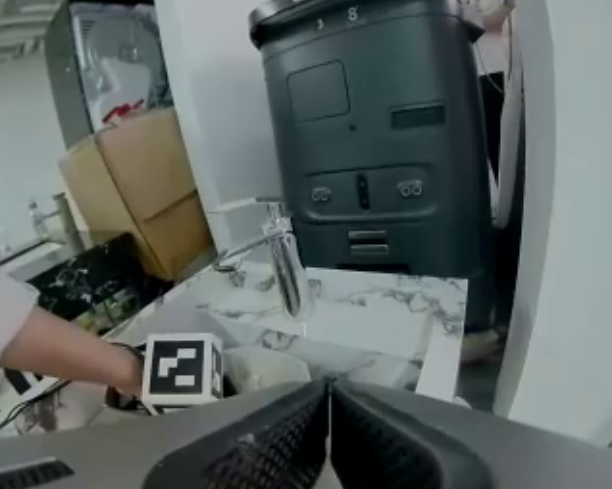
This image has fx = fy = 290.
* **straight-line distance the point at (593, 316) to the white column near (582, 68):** 290 mm.
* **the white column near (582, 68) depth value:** 182 mm.
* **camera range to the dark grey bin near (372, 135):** 631 mm.
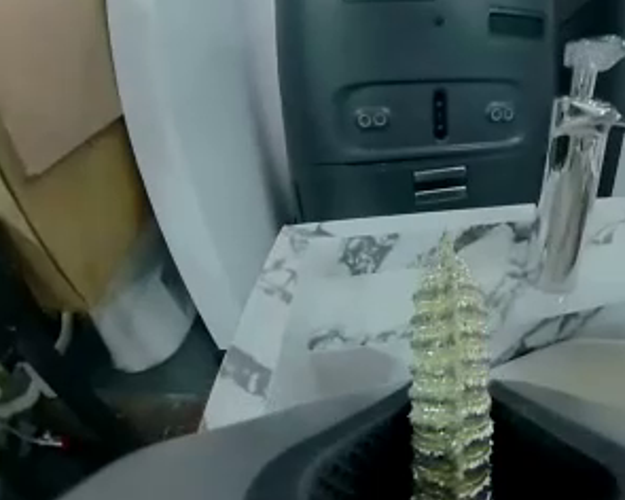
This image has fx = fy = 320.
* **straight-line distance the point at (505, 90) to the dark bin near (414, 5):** 219 mm.
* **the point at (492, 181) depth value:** 538 mm.
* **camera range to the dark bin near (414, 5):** 415 mm.
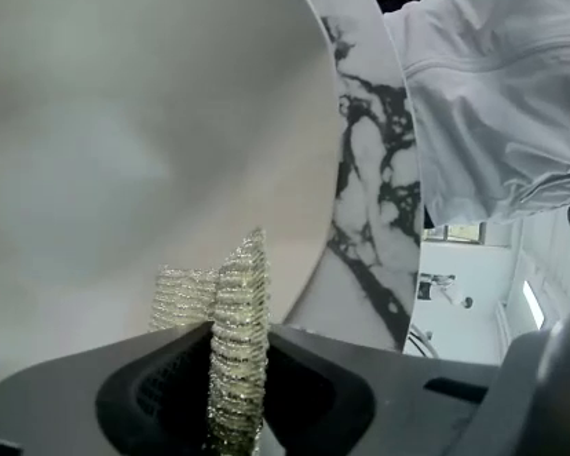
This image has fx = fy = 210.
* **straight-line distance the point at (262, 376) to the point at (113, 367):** 60 mm.
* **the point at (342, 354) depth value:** 75 mm.
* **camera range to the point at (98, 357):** 49 mm.
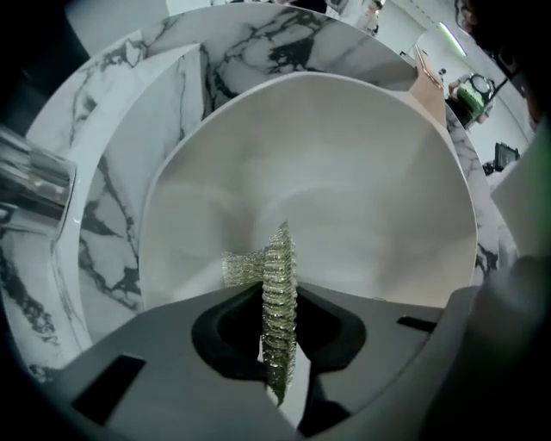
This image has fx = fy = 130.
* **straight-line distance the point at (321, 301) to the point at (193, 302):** 78 mm.
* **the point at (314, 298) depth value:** 72 mm.
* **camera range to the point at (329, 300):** 69 mm.
